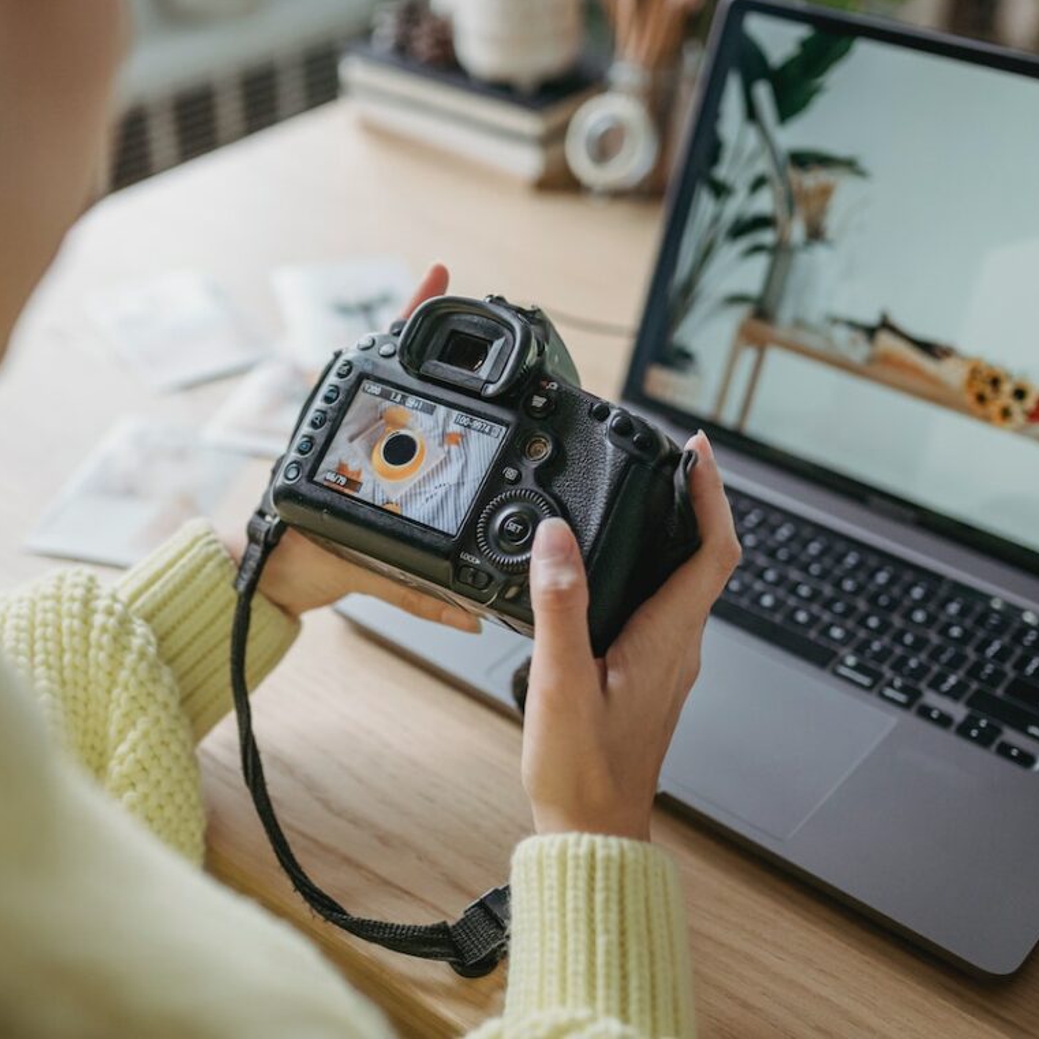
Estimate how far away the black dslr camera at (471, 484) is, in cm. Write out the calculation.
Edges: (317, 384), (694, 552)
Real span ≈ 18.8 cm
Span in pixels = sqrt((694 - 317)^2 + (552 - 384)^2) = 413 px
Focal length ≈ 1360 px
Depth = focal length * real span / span in pixels = 1360 * 18.8 / 413 = 61.9 cm
